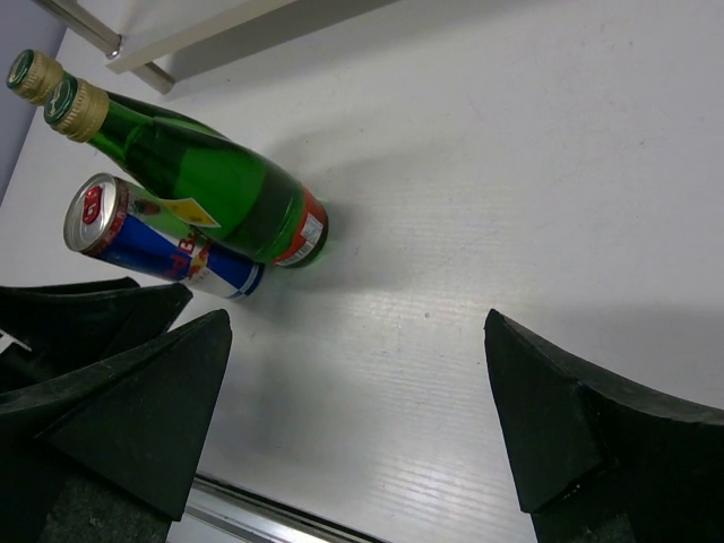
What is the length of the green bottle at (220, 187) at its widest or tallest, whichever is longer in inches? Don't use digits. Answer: Seven inches
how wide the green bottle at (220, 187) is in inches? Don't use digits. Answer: Two inches
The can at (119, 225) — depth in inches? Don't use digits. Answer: Ten inches
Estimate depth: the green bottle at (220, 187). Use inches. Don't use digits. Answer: Ten inches
